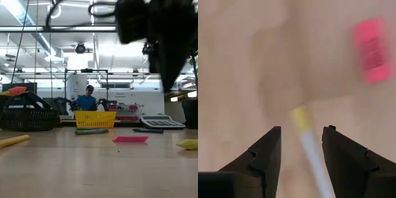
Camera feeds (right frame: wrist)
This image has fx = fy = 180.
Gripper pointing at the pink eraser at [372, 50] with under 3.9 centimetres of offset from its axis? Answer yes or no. no
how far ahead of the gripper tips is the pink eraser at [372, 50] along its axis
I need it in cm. about 5.9 centimetres
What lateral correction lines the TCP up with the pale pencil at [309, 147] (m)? 0.013 metres right
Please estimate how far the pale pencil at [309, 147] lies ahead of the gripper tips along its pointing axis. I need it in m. about 0.066 metres
